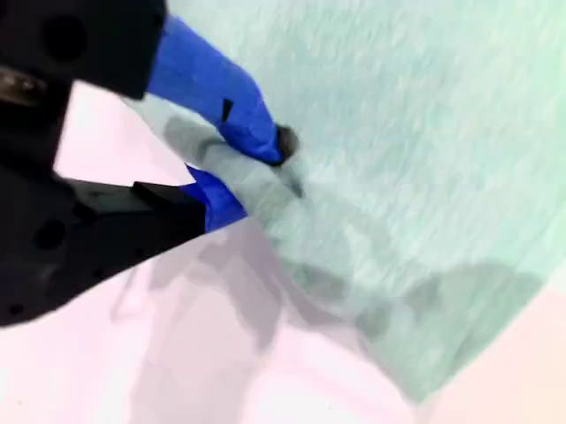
Compared with the spot at pixel x=221, y=364, is the spot at pixel x=380, y=388 closer to the camera?
1: No
2: Yes
2
Compute the depth of the spot at pixel x=228, y=320 in camera coordinates.
1: 9.5 cm
2: 4.7 cm
1
distance camera the spot at pixel x=304, y=410
1: 1.8 cm
2: 7.9 cm
3: 3.7 cm
4: 16.7 cm
2
distance camera the spot at pixel x=454, y=389
1: 12.3 cm
2: 6.2 cm
3: 24.4 cm
2
What is the Euclidean distance between the spot at pixel x=360, y=343 and the spot at pixel x=454, y=389?
1: 3.0 cm
2: 4.9 cm
3: 1.9 cm
3
Camera distance of the spot at pixel x=360, y=343?
1: 3.5 cm
2: 7.2 cm
3: 1.7 cm
4: 0.8 cm
2
